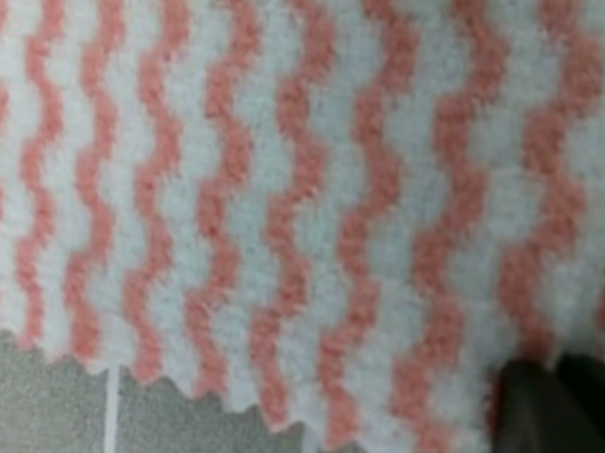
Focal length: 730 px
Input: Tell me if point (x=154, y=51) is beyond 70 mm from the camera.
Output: Yes.
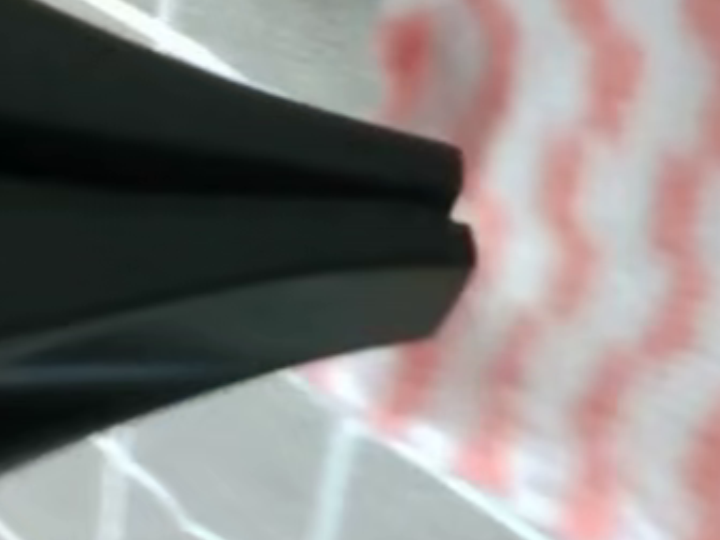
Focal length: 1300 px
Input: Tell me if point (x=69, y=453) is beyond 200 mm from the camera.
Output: Yes.
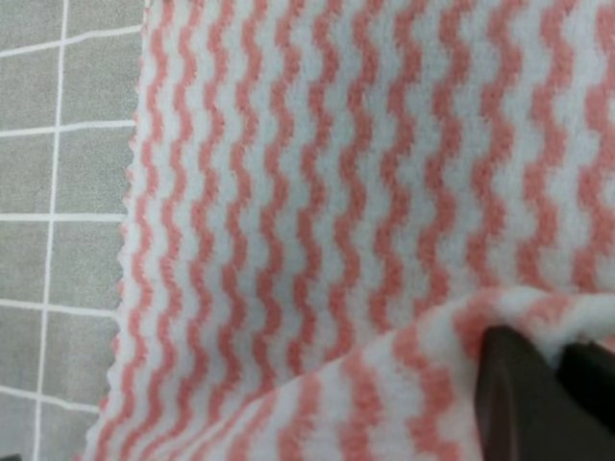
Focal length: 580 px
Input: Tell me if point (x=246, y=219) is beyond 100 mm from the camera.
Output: Yes.
